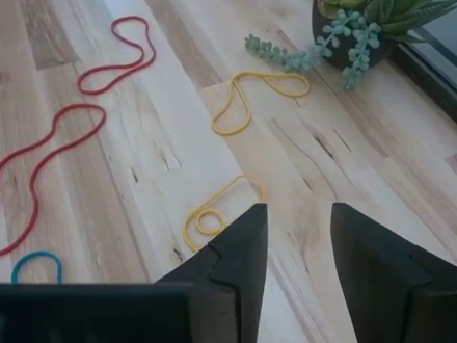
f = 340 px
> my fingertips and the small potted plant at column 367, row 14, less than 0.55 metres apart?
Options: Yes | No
Yes
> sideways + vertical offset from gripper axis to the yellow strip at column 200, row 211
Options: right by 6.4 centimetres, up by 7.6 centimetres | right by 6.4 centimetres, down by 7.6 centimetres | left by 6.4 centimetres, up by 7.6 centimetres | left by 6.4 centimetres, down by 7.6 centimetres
left by 6.4 centimetres, down by 7.6 centimetres
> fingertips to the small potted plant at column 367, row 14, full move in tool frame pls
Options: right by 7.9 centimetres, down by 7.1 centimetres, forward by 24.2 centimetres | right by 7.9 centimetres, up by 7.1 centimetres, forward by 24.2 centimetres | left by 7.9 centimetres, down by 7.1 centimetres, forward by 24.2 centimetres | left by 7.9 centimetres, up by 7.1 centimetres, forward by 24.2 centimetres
right by 7.9 centimetres, up by 7.1 centimetres, forward by 24.2 centimetres
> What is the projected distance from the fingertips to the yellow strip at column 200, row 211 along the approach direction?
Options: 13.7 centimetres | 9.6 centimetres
13.7 centimetres
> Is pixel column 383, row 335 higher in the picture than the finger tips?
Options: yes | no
no
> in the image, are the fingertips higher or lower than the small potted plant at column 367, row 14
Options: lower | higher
lower
